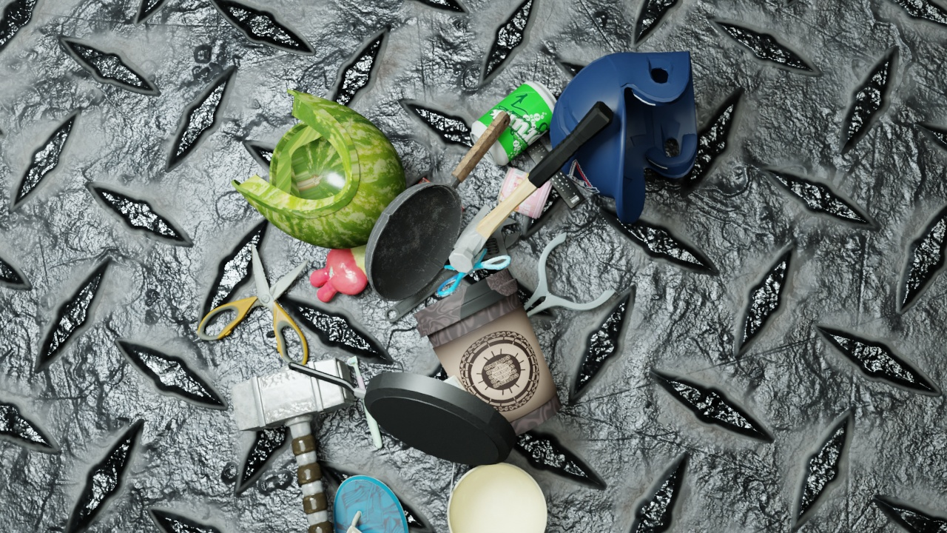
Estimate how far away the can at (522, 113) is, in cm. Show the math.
Opposite edges: (475, 142), (544, 86)
Actual span across the line of sight ≈ 14.9 cm
Span in the image = √((544 − 475)² + (142 − 86)²) = 89 px
Focal length ≈ 680 px
Distance = focal length × actual span / span in the image = 680 × 14.9 / 89 = 113.8 cm
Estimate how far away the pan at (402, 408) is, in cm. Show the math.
Opposite edges: (291, 362), (508, 454)
Actual span across the line of sight ≈ 34.0 cm
Span in the image = √((508 − 291)² + (454 − 362)²) = 236 px
Distance = focal length × actual span / span in the image = 680 × 34.0 / 236 = 98.0 cm
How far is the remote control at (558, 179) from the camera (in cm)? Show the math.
Opposite edges: (535, 142), (575, 207)
Actual span across the line of sight ≈ 13.1 cm
Span in the image = √((575 − 535)² + (207 − 142)²) = 76 px
Distance = focal length × actual span / span in the image = 680 × 13.1 / 76 = 117.2 cm
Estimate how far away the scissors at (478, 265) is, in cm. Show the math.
Opposite edges: (434, 292), (509, 256)
Actual span across the line of sight ≈ 13.2 cm
Span in the image = √((509 − 434)² + (292 − 256)²) = 83 px
Distance = focal length × actual span / span in the image = 680 × 13.2 / 83 = 108.1 cm
